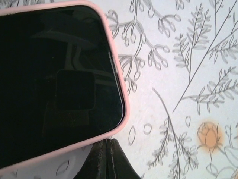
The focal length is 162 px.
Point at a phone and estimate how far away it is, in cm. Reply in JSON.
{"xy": [27, 85], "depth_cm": 7.9}
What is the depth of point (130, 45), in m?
0.102
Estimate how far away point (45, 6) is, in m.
0.085
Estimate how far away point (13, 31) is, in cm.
8.0
